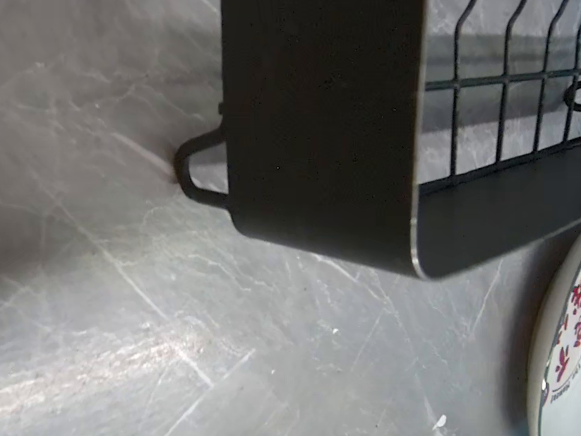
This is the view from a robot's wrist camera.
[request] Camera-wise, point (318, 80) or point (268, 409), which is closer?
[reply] point (318, 80)
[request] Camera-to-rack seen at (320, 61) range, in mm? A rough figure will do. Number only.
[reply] 92
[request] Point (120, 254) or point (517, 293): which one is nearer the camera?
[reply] point (120, 254)
